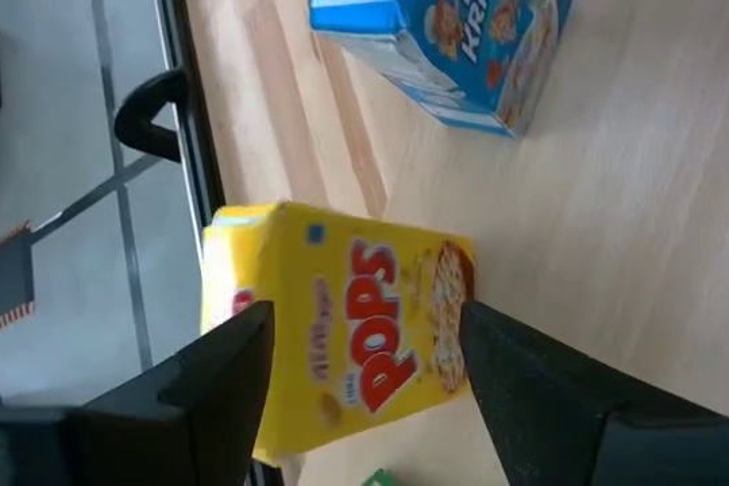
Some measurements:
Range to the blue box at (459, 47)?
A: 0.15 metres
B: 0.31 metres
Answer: A
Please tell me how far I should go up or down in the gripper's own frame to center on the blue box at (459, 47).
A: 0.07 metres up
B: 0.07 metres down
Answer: A
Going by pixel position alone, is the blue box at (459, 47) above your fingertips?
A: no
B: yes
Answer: B
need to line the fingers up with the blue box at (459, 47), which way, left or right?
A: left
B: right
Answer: B
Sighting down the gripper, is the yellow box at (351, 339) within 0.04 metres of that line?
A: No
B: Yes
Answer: B
